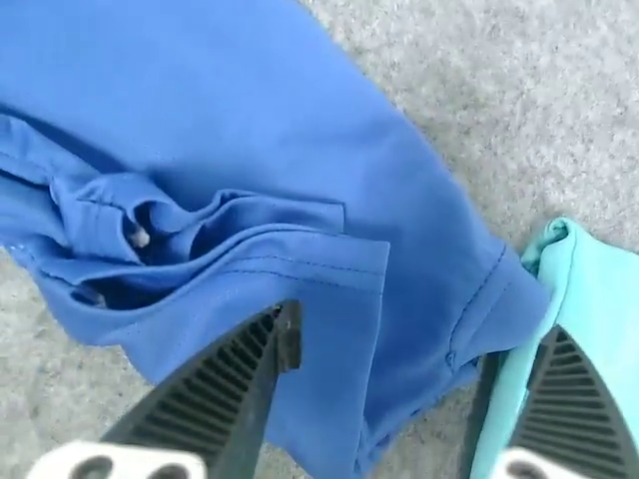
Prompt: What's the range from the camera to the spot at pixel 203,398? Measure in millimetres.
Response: roughly 88 millimetres

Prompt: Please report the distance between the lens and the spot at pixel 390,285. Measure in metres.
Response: roughly 0.18 metres

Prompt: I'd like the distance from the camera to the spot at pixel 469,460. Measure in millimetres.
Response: roughly 205 millimetres

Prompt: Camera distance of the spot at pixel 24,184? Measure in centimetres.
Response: roughly 14 centimetres

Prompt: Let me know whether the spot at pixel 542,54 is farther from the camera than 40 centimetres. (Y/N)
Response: N

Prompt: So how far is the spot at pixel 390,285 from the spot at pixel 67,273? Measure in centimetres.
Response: roughly 11 centimetres

